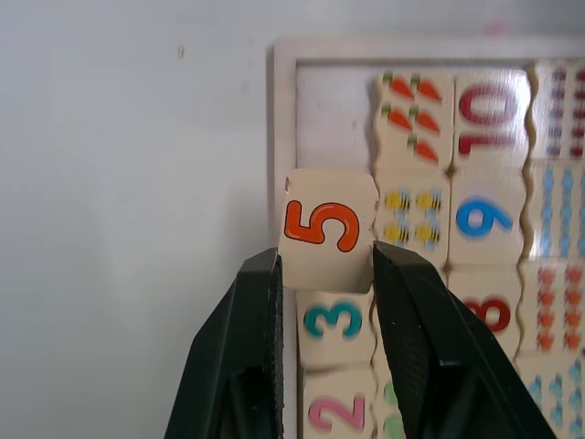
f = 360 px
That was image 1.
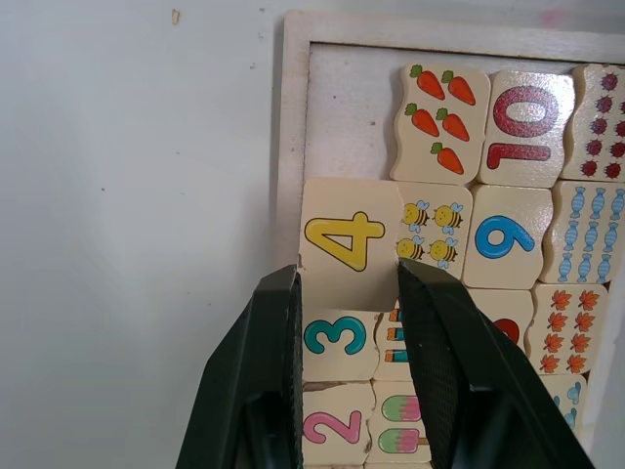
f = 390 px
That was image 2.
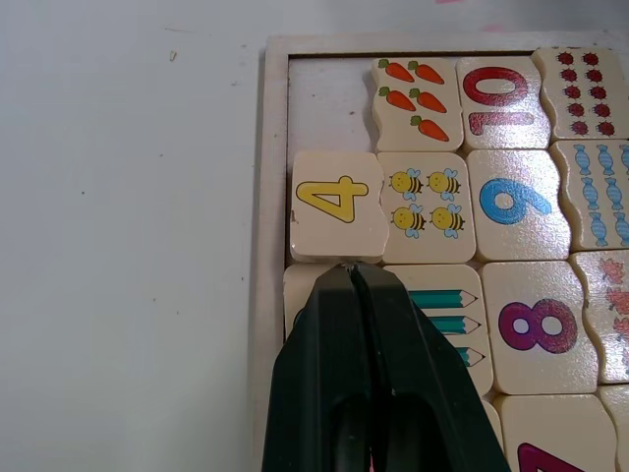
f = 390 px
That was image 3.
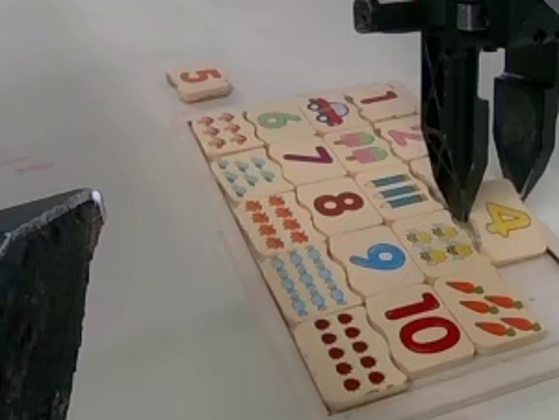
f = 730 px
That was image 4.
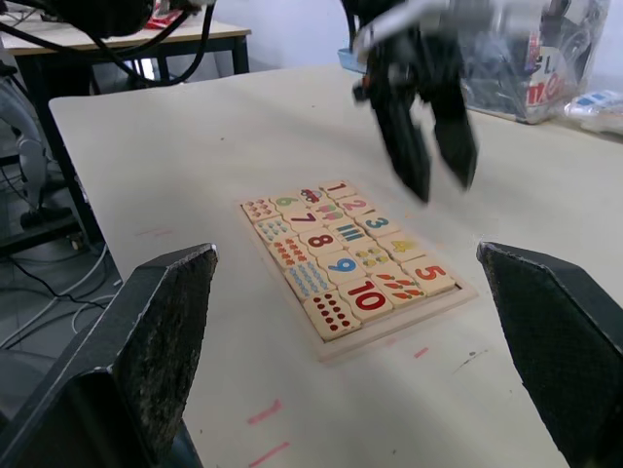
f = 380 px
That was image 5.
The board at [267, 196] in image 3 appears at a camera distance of 4.7 inches.
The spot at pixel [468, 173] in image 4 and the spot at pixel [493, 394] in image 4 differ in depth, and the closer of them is the spot at pixel [493, 394] in image 4.
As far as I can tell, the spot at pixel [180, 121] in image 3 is 5.1 inches from the camera.
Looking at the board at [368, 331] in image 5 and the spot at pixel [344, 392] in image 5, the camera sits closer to the spot at pixel [344, 392] in image 5.
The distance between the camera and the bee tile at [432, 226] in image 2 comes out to 5.0 inches.
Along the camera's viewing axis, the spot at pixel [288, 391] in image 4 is 9.4 inches out.
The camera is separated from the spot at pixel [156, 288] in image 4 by 10.9 inches.
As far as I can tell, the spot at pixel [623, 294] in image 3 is 4.2 inches from the camera.
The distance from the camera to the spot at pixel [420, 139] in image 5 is 9.5 inches.
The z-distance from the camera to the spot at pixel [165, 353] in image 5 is 2.8 inches.
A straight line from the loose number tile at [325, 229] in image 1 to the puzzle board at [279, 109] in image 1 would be 2.2 inches long.
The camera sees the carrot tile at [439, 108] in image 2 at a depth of 4.7 inches.
